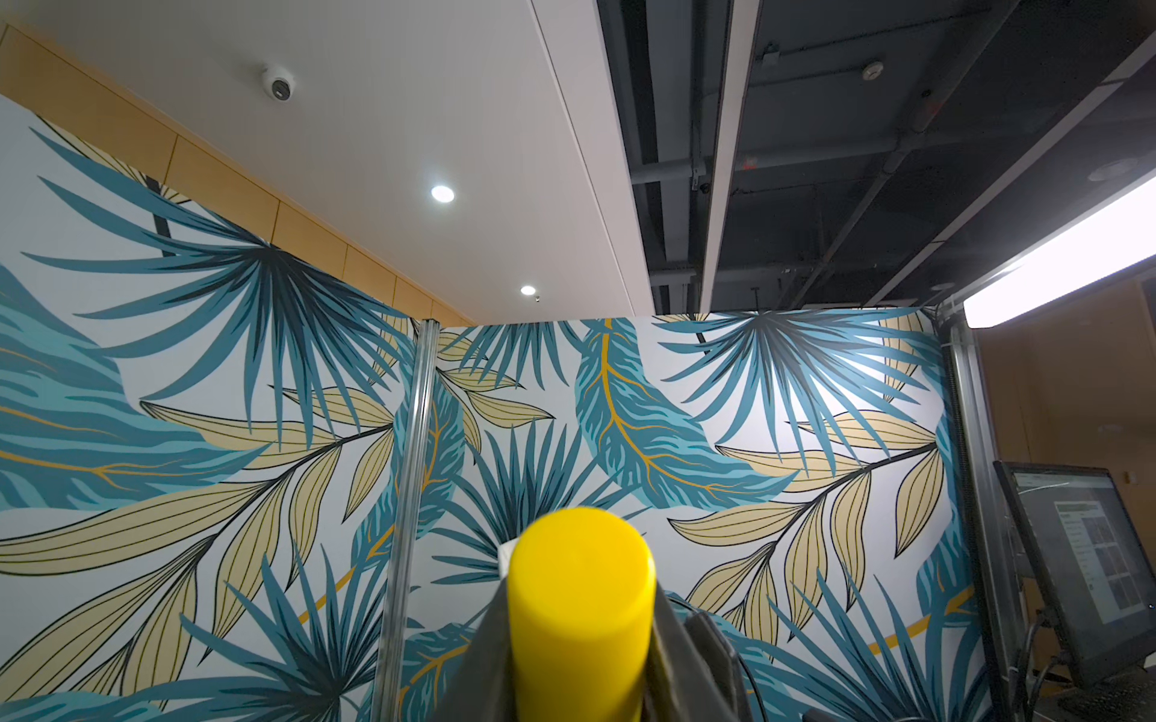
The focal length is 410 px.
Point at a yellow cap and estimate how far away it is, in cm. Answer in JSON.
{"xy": [580, 582], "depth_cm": 6.8}
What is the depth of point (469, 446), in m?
0.879
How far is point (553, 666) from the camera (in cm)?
6.4
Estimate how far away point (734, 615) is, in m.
0.688
